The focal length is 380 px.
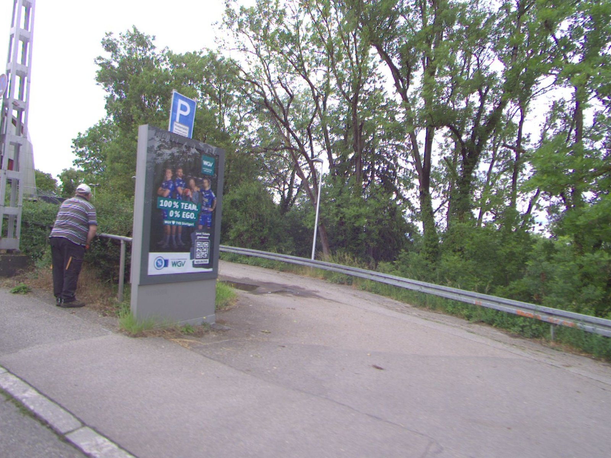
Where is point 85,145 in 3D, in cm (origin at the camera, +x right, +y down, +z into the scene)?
(-3664, -1342, 6324)

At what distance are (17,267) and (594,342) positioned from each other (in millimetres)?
10581

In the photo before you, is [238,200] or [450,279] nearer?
[450,279]

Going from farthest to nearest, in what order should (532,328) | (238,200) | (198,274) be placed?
(238,200), (532,328), (198,274)

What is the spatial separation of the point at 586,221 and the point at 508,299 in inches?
115

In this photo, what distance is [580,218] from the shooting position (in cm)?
967

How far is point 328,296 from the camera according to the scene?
11341 millimetres

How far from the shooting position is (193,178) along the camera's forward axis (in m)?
5.19

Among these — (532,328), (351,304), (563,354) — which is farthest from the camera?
(351,304)

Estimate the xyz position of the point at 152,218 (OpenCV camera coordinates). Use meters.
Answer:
(-1.87, -0.12, 4.62)

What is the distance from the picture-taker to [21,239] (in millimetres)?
7200

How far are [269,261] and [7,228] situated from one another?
1301 cm

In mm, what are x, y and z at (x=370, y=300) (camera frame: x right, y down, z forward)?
(1967, 2109, 11390)

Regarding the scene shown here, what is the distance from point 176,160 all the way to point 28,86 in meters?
4.13

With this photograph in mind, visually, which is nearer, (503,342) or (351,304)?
(503,342)

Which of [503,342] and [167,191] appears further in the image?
[503,342]

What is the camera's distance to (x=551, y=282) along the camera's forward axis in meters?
9.09

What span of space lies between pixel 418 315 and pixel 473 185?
11241mm

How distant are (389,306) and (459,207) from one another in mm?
9766

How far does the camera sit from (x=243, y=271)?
54.0 ft

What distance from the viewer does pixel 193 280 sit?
522cm

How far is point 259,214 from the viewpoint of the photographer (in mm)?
22421

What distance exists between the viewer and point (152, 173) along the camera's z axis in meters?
4.61
